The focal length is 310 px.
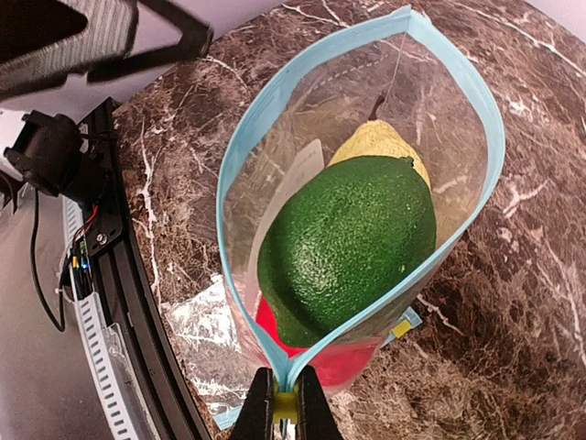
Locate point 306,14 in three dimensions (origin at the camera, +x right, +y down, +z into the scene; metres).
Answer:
(0.035, -0.327, 0.424)

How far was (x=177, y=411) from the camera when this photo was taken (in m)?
0.258

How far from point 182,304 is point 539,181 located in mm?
384

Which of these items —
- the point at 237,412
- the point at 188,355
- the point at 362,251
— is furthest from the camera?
the point at 188,355

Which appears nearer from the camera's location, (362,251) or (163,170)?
(362,251)

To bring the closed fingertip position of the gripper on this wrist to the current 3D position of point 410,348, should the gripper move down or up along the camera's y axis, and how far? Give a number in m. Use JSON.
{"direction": "down", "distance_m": 0.053}

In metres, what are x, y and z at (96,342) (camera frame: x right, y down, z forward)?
(-0.225, 0.145, 0.310)

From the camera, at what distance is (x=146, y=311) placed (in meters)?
0.310

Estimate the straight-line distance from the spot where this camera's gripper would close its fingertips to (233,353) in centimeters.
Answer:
19.3

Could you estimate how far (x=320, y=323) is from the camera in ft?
0.344

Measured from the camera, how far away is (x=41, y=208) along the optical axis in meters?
0.440

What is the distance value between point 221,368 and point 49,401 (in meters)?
0.291

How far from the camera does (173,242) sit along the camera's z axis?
13.00 inches

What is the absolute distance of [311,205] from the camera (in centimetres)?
11.4

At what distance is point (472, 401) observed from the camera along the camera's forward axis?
0.642 ft

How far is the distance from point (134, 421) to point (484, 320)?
0.357 m

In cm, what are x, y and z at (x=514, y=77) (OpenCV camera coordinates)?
(28.3, -17.6, 28.7)

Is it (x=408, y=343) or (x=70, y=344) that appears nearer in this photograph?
(x=408, y=343)

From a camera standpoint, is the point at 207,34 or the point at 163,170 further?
the point at 163,170

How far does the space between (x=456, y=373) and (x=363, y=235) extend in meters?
0.196

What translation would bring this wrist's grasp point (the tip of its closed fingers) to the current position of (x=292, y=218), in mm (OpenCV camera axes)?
(3, -53, 22)

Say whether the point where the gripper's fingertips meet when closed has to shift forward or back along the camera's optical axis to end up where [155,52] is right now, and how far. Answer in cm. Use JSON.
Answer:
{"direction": "forward", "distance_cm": 3.3}

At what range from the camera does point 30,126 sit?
26.6 cm

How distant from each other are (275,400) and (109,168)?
42.4cm

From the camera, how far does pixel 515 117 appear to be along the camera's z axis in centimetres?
27.0

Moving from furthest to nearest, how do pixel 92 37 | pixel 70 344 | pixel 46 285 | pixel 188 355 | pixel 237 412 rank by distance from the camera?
pixel 46 285 > pixel 70 344 > pixel 188 355 > pixel 237 412 > pixel 92 37

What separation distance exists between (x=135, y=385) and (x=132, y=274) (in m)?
0.126
